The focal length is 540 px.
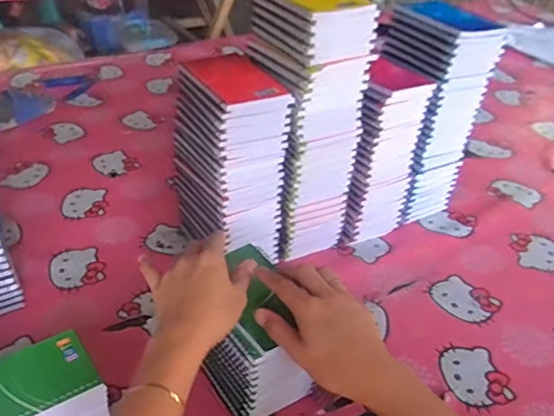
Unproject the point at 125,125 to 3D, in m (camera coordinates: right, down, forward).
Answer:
(-0.304, -0.166, 1.069)

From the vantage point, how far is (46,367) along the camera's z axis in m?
0.498

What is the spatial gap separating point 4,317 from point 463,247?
2.151 ft

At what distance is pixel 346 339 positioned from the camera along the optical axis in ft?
1.549

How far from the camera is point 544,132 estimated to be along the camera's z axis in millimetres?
1226

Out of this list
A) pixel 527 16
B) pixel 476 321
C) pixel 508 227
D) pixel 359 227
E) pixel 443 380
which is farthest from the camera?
pixel 527 16

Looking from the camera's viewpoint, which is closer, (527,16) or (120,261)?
(120,261)

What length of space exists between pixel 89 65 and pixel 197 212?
0.727 meters

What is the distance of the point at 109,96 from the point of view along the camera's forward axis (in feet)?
3.841

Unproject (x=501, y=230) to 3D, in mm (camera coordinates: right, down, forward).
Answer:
(354, 38, 901)

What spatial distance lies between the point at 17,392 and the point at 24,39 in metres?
2.226

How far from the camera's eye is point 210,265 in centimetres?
48.7

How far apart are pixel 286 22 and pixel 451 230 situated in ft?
1.447

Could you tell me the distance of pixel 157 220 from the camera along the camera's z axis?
82.8 centimetres

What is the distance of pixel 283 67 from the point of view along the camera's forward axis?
2.134 ft

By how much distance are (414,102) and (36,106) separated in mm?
740

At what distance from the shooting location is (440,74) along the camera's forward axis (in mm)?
762

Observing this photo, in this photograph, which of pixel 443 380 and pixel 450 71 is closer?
pixel 443 380

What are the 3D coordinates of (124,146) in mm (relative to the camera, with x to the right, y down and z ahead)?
(-287, -115, 1000)

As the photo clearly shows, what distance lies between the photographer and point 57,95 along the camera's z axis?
3.846ft

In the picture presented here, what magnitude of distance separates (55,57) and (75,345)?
218.2 cm

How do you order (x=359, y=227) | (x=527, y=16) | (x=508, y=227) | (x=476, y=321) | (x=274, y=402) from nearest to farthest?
(x=274, y=402) < (x=476, y=321) < (x=359, y=227) < (x=508, y=227) < (x=527, y=16)

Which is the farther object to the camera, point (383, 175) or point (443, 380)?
point (383, 175)
